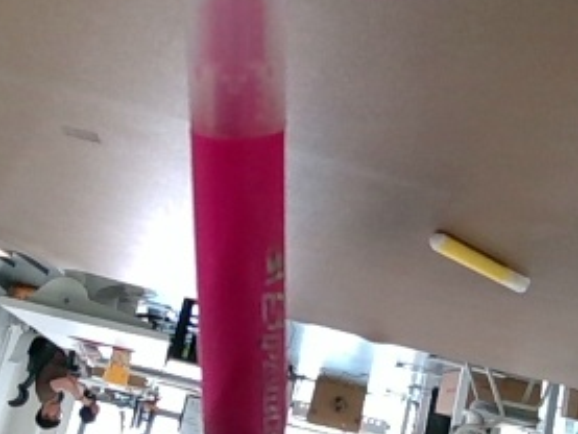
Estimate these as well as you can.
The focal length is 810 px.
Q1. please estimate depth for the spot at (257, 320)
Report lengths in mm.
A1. I'd estimate 126 mm.

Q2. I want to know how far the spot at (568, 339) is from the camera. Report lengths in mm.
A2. It's roughly 956 mm from the lens.

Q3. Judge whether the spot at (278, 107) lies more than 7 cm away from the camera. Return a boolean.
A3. True

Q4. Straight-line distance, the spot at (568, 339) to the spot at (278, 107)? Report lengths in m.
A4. It's about 0.917 m.

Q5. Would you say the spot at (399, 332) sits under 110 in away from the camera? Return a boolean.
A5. True

